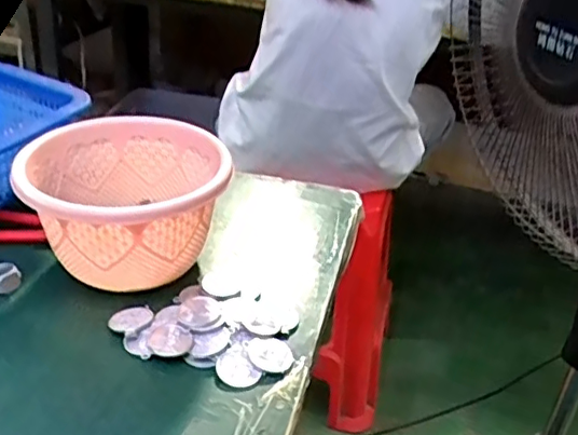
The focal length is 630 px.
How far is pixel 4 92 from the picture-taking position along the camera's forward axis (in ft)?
1.860

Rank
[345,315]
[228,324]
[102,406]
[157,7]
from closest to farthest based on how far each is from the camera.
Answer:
[102,406]
[228,324]
[345,315]
[157,7]

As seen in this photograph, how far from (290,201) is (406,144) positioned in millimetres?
527

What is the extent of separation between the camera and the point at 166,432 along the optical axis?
0.354 meters

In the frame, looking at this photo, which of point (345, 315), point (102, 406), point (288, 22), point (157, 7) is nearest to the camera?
point (102, 406)

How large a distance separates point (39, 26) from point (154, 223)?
1.306 metres

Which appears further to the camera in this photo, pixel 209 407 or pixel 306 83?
pixel 306 83

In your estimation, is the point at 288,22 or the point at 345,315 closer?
the point at 288,22

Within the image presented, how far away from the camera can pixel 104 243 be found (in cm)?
40.6

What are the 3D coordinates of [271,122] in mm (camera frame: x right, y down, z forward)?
(-29, -154, 1016)

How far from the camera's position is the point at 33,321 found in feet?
1.400

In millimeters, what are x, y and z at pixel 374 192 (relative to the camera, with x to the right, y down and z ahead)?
(151, -44, 1105)

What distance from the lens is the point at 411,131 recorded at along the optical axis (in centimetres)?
104.8

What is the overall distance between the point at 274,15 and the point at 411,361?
90.3 cm

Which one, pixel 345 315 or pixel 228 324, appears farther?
pixel 345 315

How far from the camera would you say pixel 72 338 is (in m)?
0.417

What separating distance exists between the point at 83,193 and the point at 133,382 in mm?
180

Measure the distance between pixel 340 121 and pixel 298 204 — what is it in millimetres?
418

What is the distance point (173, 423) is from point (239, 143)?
0.768m

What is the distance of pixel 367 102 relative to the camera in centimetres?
94.6

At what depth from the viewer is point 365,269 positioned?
115.3 centimetres

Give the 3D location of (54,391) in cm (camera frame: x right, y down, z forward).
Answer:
(-14.2, 10.5, 37.8)

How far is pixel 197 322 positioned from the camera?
415 millimetres
